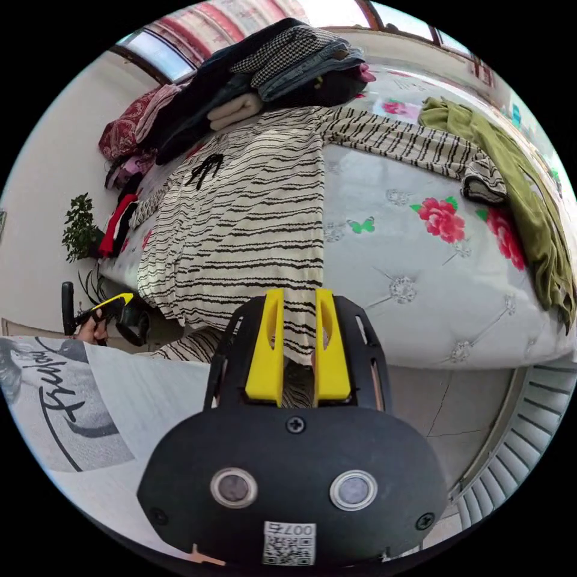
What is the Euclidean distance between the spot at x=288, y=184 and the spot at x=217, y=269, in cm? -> ~17.3 centimetres
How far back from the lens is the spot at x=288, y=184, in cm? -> ~23.2 centimetres
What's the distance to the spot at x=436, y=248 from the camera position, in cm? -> ~15.0 centimetres
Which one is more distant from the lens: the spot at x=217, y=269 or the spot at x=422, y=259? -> The spot at x=217, y=269
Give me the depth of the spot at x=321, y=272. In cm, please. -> ~18.8 centimetres
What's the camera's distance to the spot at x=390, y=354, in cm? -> ~16.0 centimetres
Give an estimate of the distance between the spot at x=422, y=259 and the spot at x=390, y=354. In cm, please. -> ~11.2 centimetres
